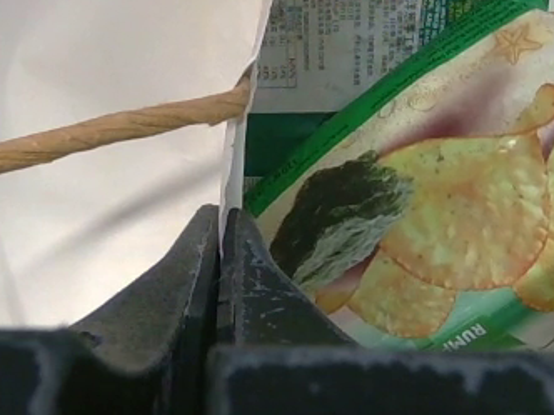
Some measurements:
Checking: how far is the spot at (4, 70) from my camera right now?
0.233 m.
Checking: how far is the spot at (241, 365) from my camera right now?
0.034 m.
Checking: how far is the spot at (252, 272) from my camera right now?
0.102 m.
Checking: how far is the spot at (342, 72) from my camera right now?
0.260 m.
